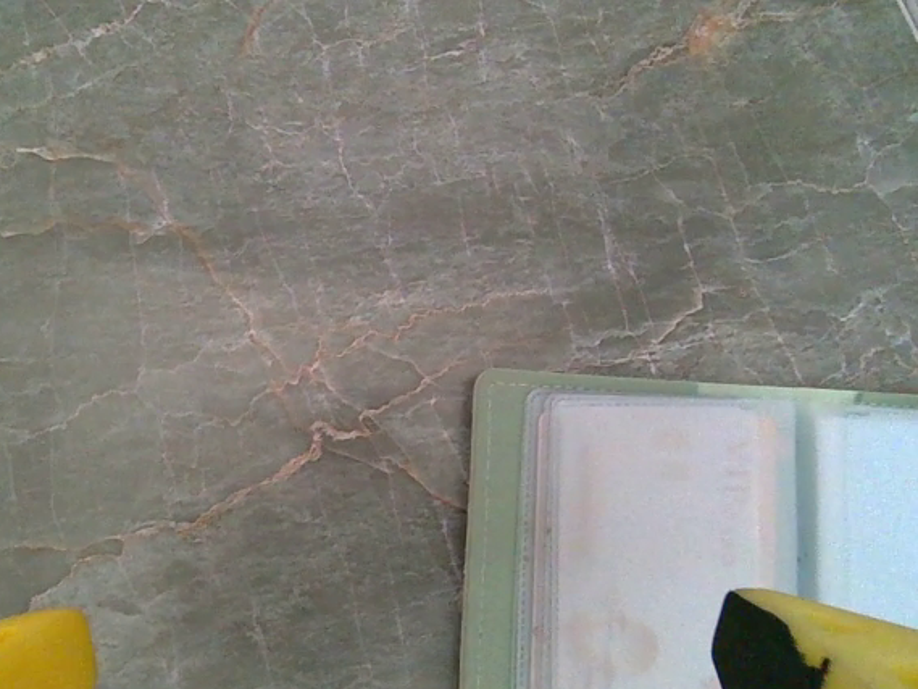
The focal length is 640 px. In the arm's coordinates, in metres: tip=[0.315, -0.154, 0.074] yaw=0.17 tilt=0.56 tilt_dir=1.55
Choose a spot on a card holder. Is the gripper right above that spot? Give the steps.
Card holder: at (492, 565)
Going straight down, the gripper lands at: (375, 554)
Error right in the image ≈ 0.029 m
Error up in the image ≈ -0.003 m
Image right, in the arm's axes = (cos(yaw), sin(yaw)) = (cos(0.17), sin(0.17)) = (0.986, 0.169)
Image up, in the arm's axes = (-sin(yaw), cos(yaw)) = (-0.169, 0.986)
Move = error right · image right + error up · image up = 0.029 · (0.986, 0.169) + (-0.003) · (-0.169, 0.986) = (0.029, 0.002) m
New position = tip + move = (0.315, -0.154) + (0.029, 0.002) = (0.344, -0.152) m
Distance to move = √(0.029² + 0.002²) = 0.029 m
Lined up (within 0.02 m)? 0.029 ≥ 0.02, so no
